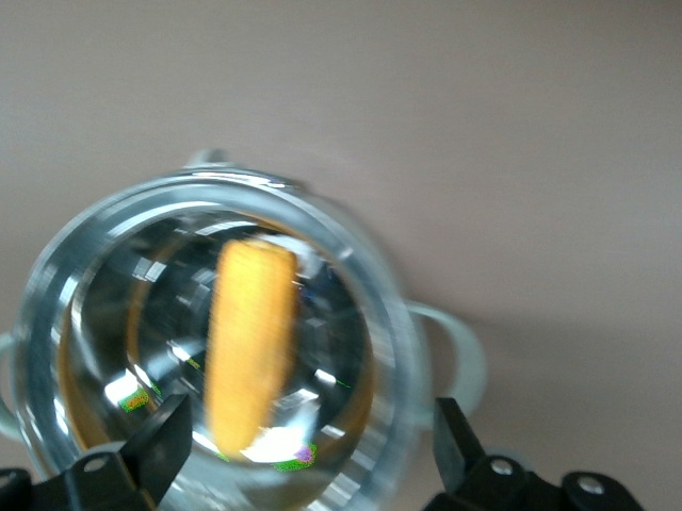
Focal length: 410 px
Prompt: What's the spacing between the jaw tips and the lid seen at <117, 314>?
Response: About 19.5 centimeters

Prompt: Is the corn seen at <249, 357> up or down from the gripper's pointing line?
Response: Down

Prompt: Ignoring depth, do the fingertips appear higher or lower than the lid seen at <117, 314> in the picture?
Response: Lower

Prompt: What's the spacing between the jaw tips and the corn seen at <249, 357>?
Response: About 13.3 centimeters

